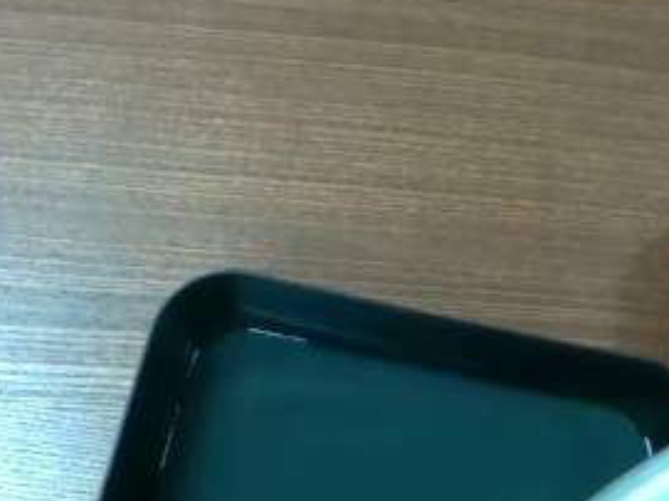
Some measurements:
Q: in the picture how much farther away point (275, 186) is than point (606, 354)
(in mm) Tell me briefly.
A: Point (275, 186) is farther by 69 mm.
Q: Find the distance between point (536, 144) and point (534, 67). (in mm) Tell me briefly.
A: 41 mm or so.
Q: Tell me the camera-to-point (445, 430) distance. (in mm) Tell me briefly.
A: Somewhere near 293 mm.
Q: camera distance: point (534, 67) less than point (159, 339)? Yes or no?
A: No
